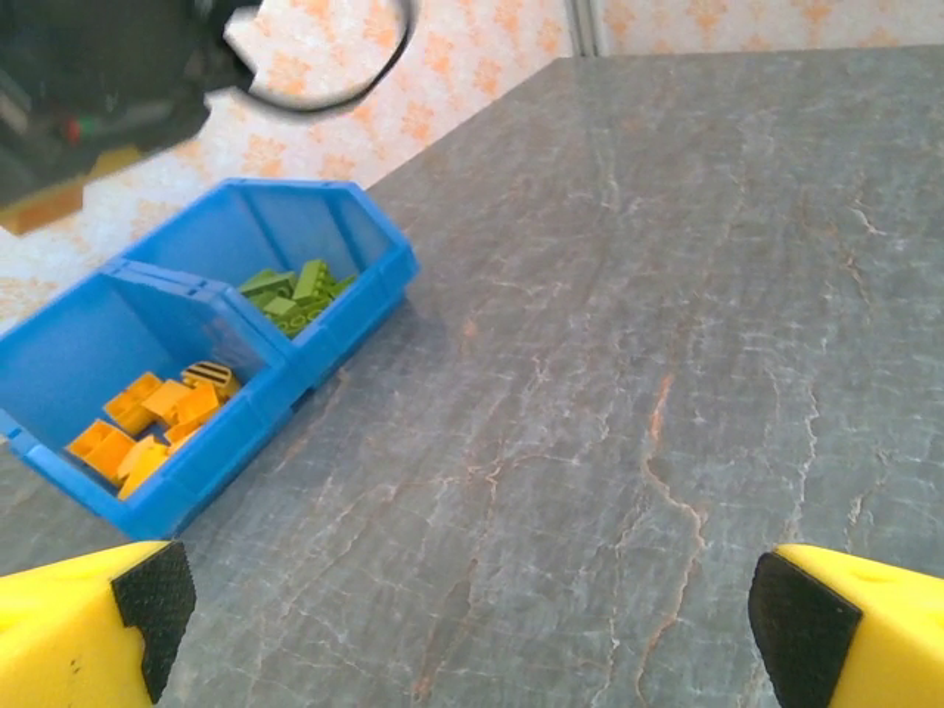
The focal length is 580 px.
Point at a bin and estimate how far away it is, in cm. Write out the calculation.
Location: (192, 487)
Edge pixels: (49, 479), (221, 297)
Span in the image = √((221 − 49)² + (479 − 297)²) = 250 px
Actual span ≈ 15.3 cm
Depth = focal length × actual span / span in the image = 580 × 15.3 / 250 = 35.5 cm
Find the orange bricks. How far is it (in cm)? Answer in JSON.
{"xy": [148, 421], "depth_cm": 49.8}
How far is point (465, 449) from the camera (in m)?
0.388
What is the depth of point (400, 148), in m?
0.790
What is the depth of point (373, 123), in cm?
75.3
